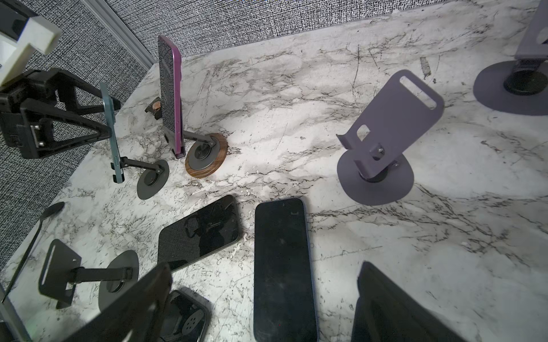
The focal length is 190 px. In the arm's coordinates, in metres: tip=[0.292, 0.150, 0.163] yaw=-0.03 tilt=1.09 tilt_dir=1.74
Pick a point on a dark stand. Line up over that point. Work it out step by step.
Dark stand: pixel (153, 183)
Where the gripper would land: (316, 291)
Error right in the image: about -0.321 m
Error up in the image: about 0.187 m
Image right, in the arm's axes = (cos(yaw), sin(yaw)) = (cos(-0.03), sin(-0.03)) = (1.000, -0.030)
Image up, in the arm's axes = (-sin(yaw), cos(yaw)) = (0.030, 1.000)
Move = error right * image right + error up * image up = -0.321 * (1.000, -0.030) + 0.187 * (0.030, 1.000) = (-0.315, 0.197) m
New position = tip + move = (0.292, 0.150) + (-0.315, 0.197) = (-0.023, 0.347) m
Length of the move = sqrt((-0.315)^2 + 0.197^2) = 0.372 m
Lined up before the move (within 0.02 m)? 0.372 >= 0.02, so no
